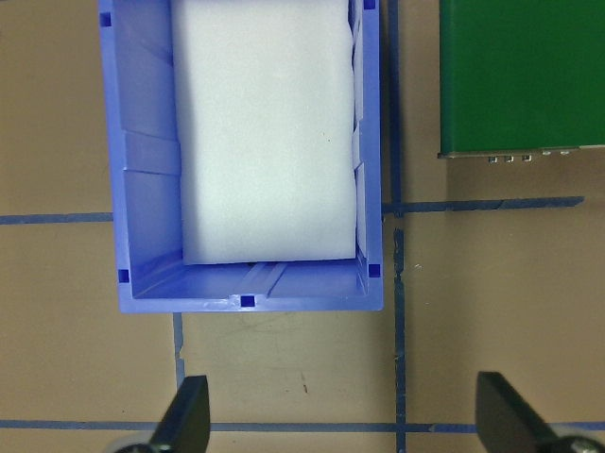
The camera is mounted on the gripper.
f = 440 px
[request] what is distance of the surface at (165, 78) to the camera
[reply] around 40.6 centimetres
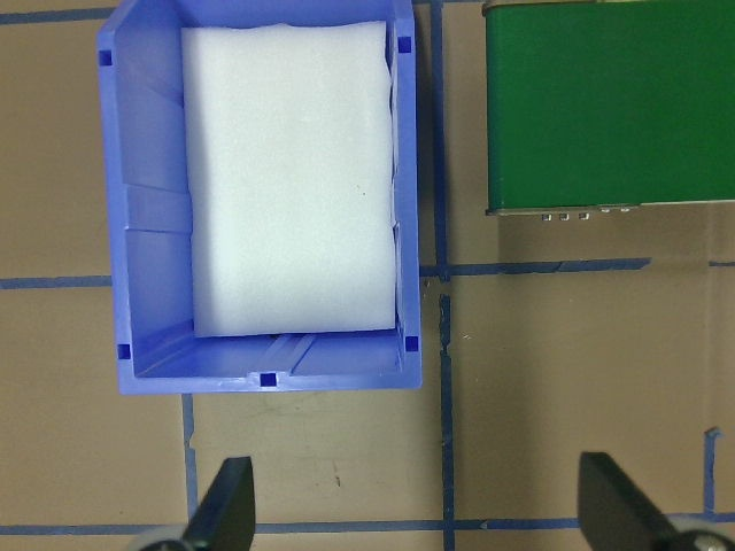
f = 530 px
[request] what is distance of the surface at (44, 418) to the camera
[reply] around 50.2 centimetres
